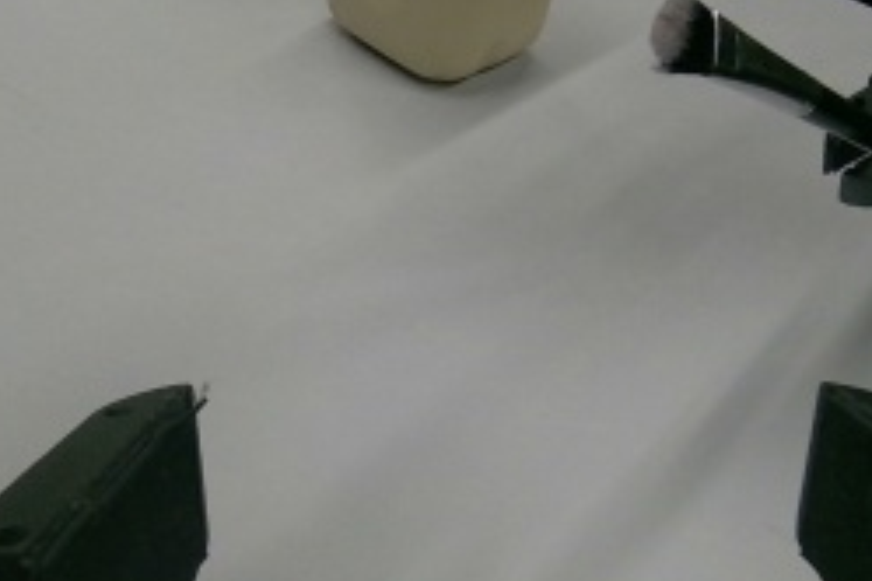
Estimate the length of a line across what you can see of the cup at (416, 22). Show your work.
Actual span ≈ 9.3 cm
Edge pixels: (334, 22), (544, 22)
Span in the image = 544 - 334 = 210 px
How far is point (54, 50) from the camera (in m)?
0.30
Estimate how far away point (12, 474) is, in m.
0.19
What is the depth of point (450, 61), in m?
0.31
